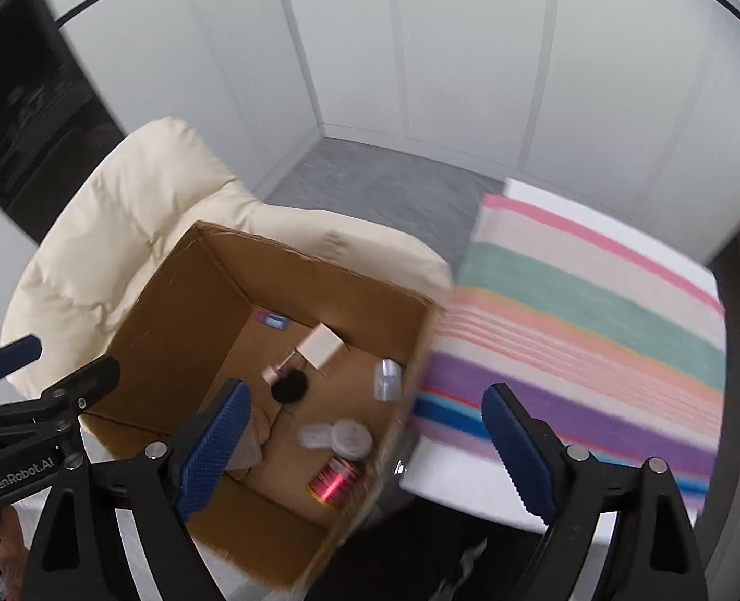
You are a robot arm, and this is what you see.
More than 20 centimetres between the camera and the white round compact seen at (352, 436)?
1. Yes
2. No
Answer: 1.
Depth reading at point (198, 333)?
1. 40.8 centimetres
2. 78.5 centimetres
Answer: 1.
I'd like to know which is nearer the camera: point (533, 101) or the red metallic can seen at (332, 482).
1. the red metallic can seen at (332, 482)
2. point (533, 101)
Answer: 1.
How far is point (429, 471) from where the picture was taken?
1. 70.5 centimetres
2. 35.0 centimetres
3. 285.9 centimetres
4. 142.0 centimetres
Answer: 2.
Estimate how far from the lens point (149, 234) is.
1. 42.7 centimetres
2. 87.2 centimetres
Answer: 1.
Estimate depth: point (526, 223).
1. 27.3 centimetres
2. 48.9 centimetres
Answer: 2.
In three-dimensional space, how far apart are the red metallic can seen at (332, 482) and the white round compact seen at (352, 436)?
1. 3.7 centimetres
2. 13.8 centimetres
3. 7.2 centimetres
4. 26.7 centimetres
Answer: 3.
